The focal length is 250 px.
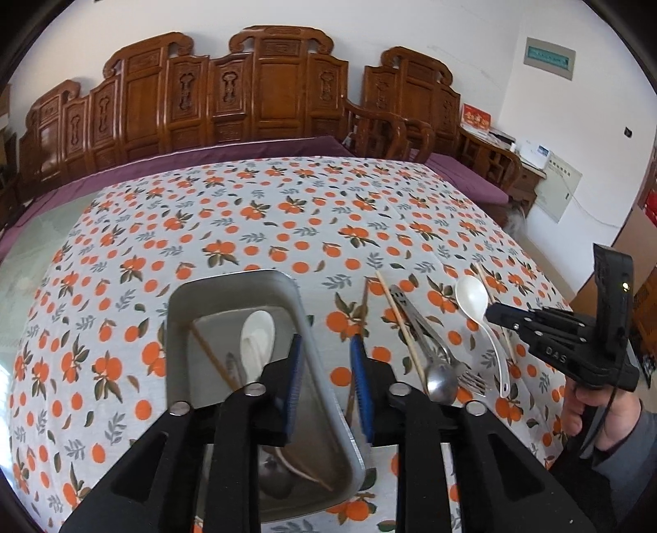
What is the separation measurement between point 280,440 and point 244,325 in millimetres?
181

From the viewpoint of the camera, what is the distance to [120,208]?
0.387m

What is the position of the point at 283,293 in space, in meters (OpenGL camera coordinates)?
(-0.046, -0.015, -0.255)

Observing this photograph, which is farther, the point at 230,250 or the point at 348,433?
the point at 230,250

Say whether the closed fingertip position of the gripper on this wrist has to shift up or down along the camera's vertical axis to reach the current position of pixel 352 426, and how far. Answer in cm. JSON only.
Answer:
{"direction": "down", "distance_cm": 9.5}

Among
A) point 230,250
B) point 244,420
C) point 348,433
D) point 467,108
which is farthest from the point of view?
point 467,108

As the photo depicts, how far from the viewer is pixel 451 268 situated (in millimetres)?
368

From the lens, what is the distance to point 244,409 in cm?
6.7

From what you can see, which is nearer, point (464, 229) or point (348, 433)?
point (348, 433)

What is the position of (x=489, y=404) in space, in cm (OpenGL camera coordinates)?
(18.0, -14.0, -21.4)

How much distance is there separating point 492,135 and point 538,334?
1904mm

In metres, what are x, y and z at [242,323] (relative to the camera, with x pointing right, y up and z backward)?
(-0.090, -0.047, -0.252)

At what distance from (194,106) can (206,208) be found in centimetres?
94.7

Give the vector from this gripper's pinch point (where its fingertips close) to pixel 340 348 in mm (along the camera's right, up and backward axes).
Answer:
(13, -36, -121)

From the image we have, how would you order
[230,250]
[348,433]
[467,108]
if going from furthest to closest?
[467,108]
[230,250]
[348,433]

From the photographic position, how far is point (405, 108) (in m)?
1.174

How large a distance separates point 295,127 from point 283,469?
1317 millimetres

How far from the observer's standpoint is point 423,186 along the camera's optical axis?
1.958ft

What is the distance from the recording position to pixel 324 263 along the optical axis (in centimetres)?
33.7

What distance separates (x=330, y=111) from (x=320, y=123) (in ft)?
0.292

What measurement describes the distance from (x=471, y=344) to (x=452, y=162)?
1.331 meters

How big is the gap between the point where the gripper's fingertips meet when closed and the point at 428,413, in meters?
0.073

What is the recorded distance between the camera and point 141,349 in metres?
0.210

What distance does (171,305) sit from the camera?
198 mm

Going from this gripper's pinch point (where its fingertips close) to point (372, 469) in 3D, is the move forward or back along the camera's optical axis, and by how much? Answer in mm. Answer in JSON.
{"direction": "forward", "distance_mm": 37}

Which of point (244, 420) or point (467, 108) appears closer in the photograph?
point (244, 420)

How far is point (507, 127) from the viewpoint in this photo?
1.355 meters
